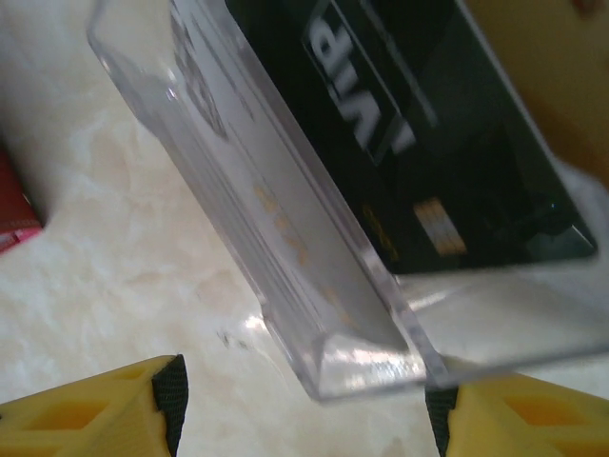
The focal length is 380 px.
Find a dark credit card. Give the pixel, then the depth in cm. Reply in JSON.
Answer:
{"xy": [409, 125], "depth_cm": 6.4}

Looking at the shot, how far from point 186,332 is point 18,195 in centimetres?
9.8

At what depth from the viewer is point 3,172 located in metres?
0.166

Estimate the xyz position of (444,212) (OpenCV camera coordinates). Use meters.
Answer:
(0.025, -0.004, 0.068)

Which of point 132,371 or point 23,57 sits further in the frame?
point 23,57

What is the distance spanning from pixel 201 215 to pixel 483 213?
10.6cm

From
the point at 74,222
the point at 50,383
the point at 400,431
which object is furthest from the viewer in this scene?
the point at 50,383

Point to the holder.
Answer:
[278,221]

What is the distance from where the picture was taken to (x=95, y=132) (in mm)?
151

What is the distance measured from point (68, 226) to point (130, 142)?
59mm

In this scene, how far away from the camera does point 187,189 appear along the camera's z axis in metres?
0.142

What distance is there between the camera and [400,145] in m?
0.068

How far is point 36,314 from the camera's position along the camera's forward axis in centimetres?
20.1

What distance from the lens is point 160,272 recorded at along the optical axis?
15.8cm

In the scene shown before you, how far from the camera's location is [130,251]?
16.1 centimetres

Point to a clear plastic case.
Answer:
(315,277)

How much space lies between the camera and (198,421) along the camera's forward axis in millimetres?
175

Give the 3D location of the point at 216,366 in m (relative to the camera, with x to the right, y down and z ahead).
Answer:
(-0.038, 0.057, 0.161)

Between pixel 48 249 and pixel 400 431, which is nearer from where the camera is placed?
pixel 400 431

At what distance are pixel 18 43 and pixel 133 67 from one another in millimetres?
61
